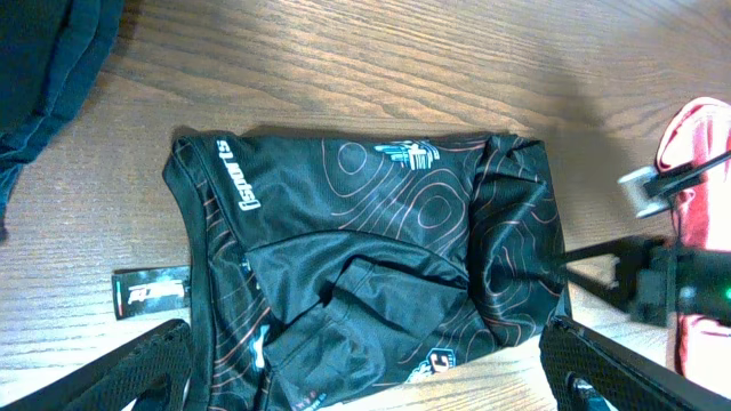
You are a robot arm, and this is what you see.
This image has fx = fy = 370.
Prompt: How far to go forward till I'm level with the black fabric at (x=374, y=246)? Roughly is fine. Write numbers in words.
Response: Twenty centimetres.

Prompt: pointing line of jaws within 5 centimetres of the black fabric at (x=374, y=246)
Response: No.

